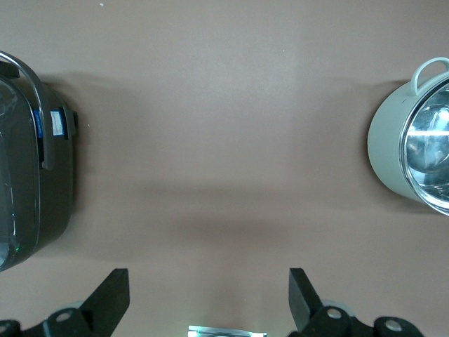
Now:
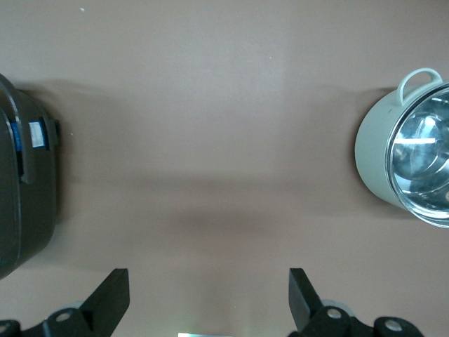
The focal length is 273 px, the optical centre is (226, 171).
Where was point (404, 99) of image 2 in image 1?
[418, 88]
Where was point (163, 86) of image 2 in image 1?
[177, 78]
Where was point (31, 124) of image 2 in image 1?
[51, 113]
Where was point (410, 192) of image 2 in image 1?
[425, 185]
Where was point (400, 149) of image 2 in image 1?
[414, 141]
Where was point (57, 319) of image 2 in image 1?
on the gripper
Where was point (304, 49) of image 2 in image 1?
[316, 42]
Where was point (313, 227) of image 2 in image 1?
[325, 220]
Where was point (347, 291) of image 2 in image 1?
[359, 286]
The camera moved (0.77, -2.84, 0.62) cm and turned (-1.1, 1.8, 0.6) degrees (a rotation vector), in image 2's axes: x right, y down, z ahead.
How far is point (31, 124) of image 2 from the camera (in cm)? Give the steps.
Match in image 1: (51, 113)
Lens distortion: small
Without the rotation = (51, 113) rotated by (1.1, -1.8, -0.6) degrees = (37, 108)
Disparity in y = 108 - 124 = -16 px
Pixels from centre = 108 - 171 = -63 px
Depth = (focal length · move down - pixels from centre · move ahead) / disparity = (273 · (-2.84) - (-63) · 0.62) / (-16) = (-775.32 - (-39.06)) / (-16) = -736.26 / (-16) = 46.0 cm
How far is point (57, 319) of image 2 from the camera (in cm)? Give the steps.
Match in image 1: it moves with the camera, so can't triangulate
Estimated depth ≈ 10.1 cm
